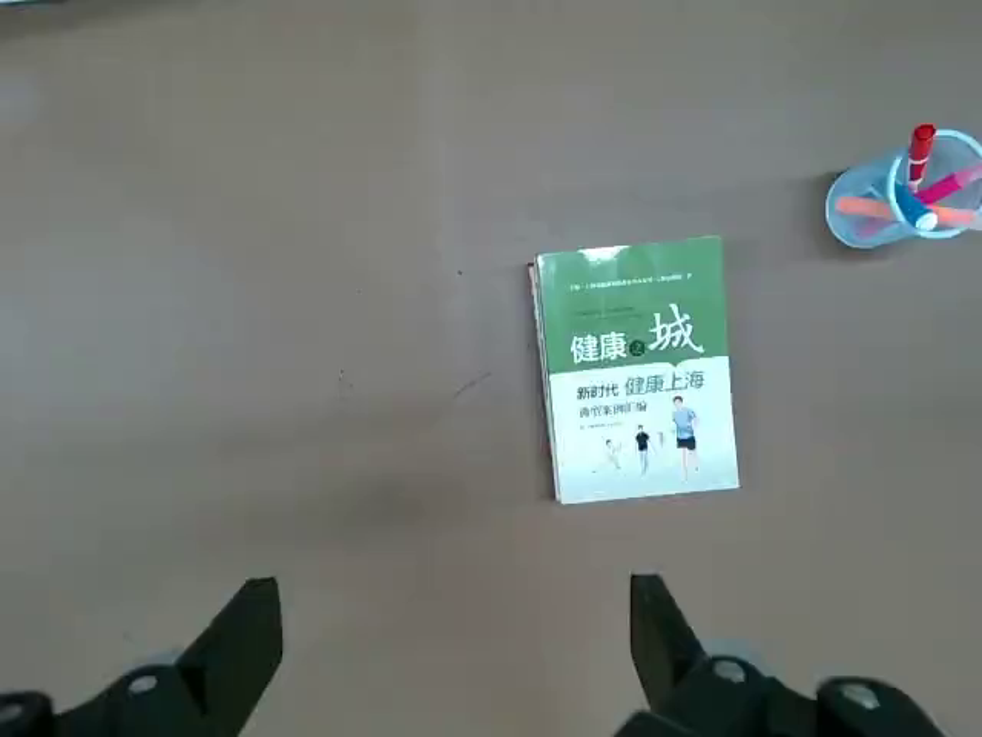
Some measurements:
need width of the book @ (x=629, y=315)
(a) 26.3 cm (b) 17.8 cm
(b)
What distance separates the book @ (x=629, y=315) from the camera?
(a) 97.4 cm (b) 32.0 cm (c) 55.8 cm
(c)
